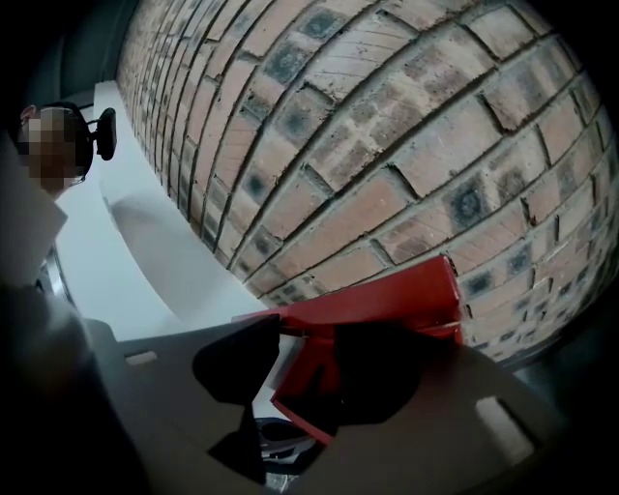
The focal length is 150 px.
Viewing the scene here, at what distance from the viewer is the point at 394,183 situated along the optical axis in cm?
12.6

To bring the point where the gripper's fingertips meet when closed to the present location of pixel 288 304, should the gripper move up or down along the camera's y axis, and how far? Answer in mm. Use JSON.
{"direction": "down", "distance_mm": 93}

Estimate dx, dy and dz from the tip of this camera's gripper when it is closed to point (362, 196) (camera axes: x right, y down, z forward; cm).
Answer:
(6.3, -10.3, 4.0)

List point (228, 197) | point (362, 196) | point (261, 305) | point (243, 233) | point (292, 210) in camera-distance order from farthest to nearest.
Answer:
point (261, 305) > point (243, 233) > point (228, 197) > point (292, 210) > point (362, 196)

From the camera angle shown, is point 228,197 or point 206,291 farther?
point 206,291

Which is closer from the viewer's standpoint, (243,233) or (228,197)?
(228,197)

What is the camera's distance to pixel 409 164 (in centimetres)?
11.1

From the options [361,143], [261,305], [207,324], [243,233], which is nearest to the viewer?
[361,143]

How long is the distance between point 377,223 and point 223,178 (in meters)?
0.241

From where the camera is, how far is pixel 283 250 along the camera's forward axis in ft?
0.787

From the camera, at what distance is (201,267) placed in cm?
34.2

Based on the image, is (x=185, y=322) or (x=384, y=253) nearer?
(x=384, y=253)

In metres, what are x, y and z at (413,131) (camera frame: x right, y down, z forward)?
(0.093, -0.099, 0.094)

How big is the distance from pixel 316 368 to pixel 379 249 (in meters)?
0.350

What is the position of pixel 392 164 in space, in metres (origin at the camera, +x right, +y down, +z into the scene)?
(0.079, -0.075, 0.118)

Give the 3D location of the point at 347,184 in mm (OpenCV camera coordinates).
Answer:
(41, -63, 146)

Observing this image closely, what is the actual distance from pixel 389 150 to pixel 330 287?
21.1 cm

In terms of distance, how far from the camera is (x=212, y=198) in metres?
0.249

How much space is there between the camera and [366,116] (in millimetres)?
104

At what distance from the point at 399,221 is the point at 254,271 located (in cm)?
29.4

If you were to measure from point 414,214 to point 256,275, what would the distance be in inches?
12.42

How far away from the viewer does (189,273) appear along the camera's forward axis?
318 mm

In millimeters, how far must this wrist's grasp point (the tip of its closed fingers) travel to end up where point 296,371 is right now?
316

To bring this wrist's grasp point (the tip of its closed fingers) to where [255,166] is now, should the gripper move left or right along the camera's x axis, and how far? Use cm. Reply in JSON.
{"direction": "left", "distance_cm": 6.5}

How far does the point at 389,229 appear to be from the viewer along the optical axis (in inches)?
5.98

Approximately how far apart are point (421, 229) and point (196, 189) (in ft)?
1.300

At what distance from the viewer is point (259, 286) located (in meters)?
0.345
